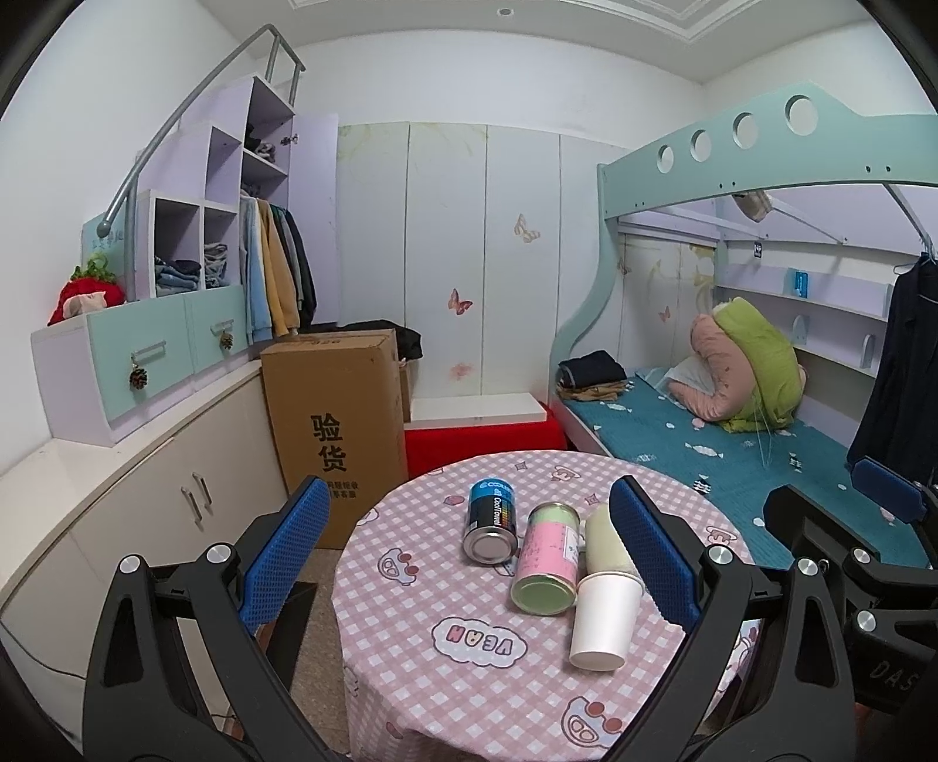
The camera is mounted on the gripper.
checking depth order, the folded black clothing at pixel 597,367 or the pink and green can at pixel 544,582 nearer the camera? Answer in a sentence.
The pink and green can is nearer.
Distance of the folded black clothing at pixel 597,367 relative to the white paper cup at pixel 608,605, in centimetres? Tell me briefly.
roughly 155.8 cm
